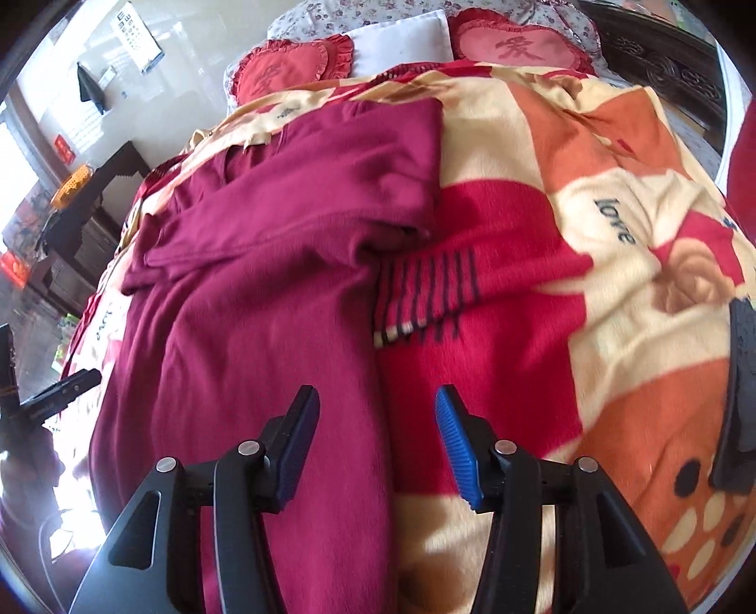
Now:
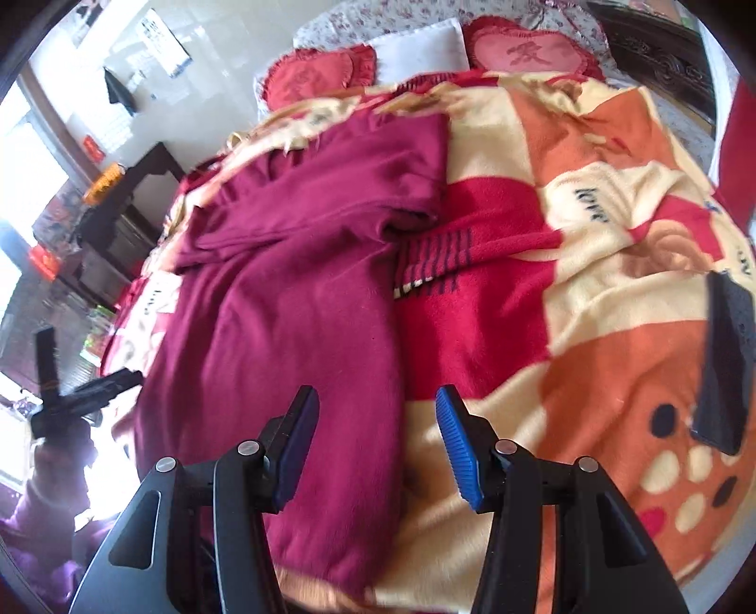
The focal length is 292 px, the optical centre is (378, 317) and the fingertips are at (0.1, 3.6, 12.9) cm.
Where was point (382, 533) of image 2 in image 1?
out of view
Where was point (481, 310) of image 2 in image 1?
[495, 368]
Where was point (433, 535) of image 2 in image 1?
out of view
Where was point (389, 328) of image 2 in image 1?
[368, 393]
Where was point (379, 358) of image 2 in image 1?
[357, 438]
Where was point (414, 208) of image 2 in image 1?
[399, 220]
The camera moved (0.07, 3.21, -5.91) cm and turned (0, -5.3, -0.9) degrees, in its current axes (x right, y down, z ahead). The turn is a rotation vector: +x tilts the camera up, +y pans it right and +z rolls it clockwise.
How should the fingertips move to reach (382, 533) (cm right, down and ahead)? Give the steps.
Match in image 1: out of view, so can't triangulate
Estimated depth ~ 12.8 cm
Right of the camera ~ 0.2 cm
Down from the camera ~ 11.9 cm
Offset = (right, down, depth) - fingertips = (0.2, 11.9, 12.8) - (0.1, 3.6, 12.9) = (0.1, 8.3, -0.1) cm
Between the fingers? no
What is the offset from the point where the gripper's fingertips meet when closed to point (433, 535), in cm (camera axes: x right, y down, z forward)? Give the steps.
Match in image 1: out of view, so can't triangulate
Estimated depth ~ 12.6 cm
Right of the camera ~ 3.0 cm
Down from the camera ~ 12.1 cm
Offset = (right, down, depth) - fingertips = (3.0, 12.1, 12.6) - (0.1, 3.6, 12.9) = (2.9, 8.5, -0.3) cm
Between the fingers? no
